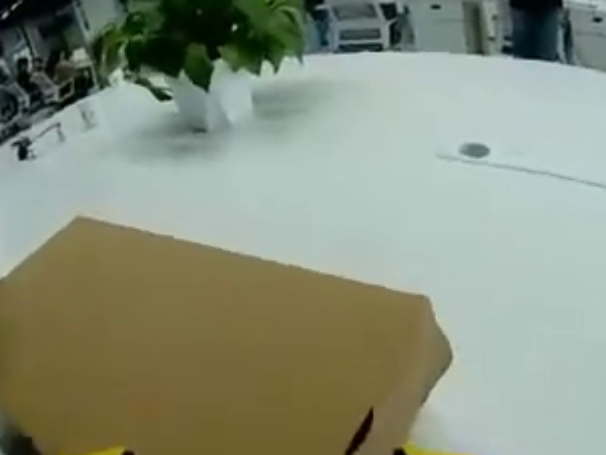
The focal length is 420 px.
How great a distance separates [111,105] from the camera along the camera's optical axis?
1288 millimetres

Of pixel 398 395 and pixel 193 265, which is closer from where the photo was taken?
pixel 398 395

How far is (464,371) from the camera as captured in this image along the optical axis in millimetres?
248

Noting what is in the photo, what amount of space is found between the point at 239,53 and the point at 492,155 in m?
0.408

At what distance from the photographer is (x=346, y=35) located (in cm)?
324.8

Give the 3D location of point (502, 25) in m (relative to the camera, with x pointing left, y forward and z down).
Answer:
(-1.423, 2.499, -1.442)

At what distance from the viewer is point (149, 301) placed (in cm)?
21.9

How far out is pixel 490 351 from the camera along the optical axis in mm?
256

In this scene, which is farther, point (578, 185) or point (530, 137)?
point (530, 137)

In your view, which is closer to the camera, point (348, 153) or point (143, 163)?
point (348, 153)

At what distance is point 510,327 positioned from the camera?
26.9 cm

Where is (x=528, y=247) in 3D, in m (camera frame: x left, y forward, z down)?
(-0.199, 0.334, 0.013)

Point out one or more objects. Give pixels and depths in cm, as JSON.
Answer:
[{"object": "box", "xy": [197, 367], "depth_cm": 17.8}, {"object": "plant", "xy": [207, 37], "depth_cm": 62.0}]

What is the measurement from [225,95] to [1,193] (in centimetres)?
58.3

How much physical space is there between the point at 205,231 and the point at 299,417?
0.327 m

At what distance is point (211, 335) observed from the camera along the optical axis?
0.631 feet

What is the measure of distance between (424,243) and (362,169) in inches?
6.60

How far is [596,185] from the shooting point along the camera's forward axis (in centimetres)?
39.7
